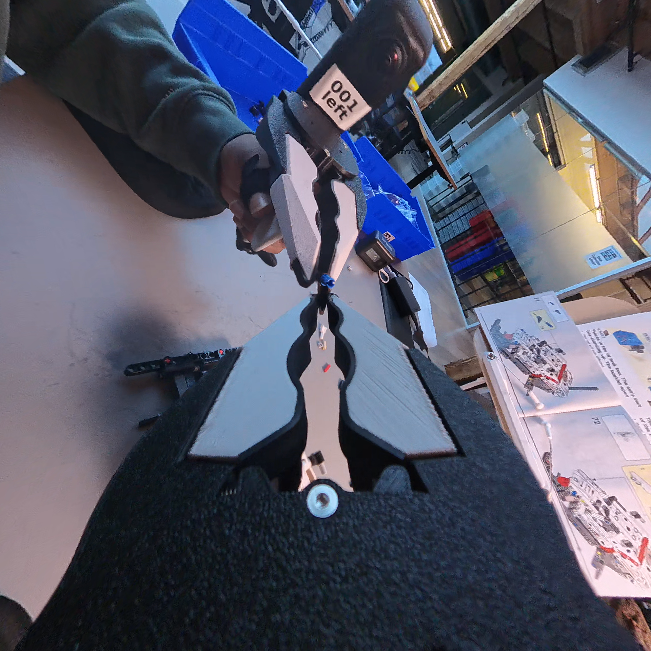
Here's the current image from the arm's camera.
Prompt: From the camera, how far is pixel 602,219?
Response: approx. 143.0 in

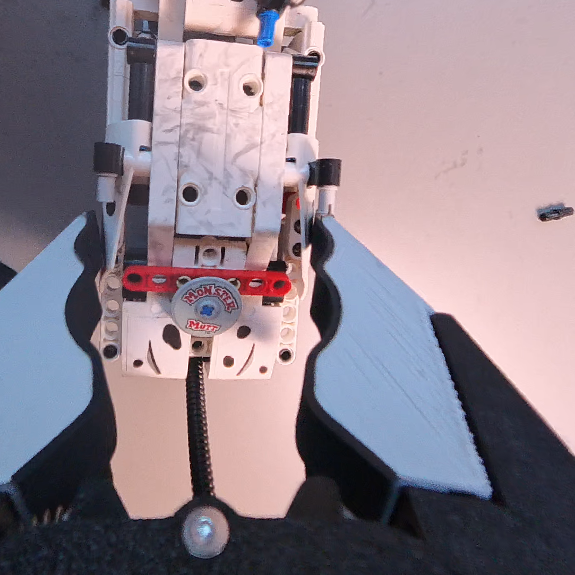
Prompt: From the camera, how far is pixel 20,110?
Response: approx. 6.7 in

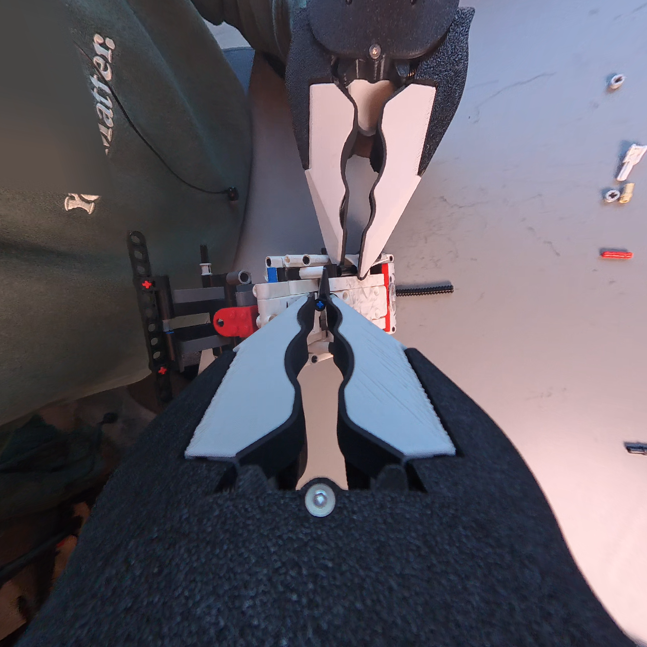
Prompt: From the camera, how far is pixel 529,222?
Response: approx. 8.8 in

